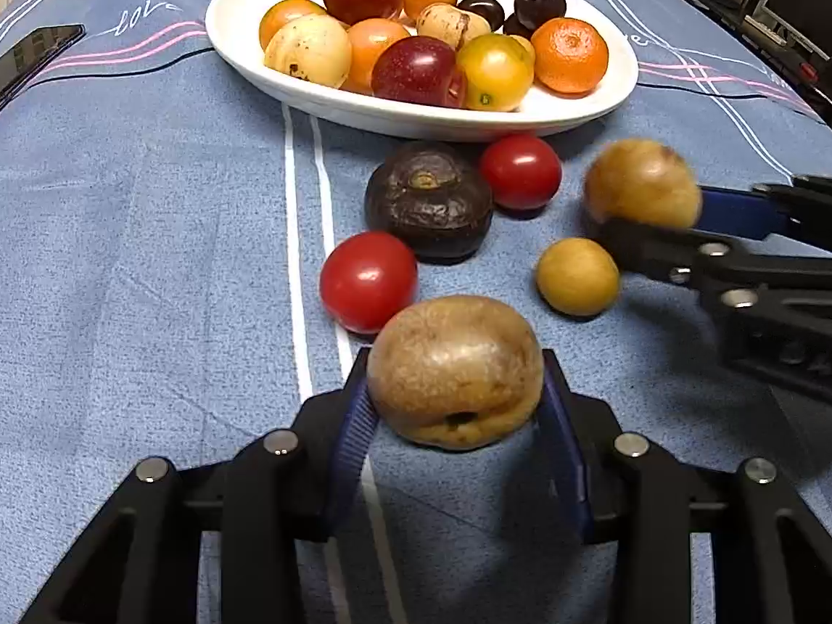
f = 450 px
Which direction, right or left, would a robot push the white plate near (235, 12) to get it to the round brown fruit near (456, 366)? right
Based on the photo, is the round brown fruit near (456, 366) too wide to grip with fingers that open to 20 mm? yes
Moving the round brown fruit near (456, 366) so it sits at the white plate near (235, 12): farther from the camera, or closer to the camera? farther
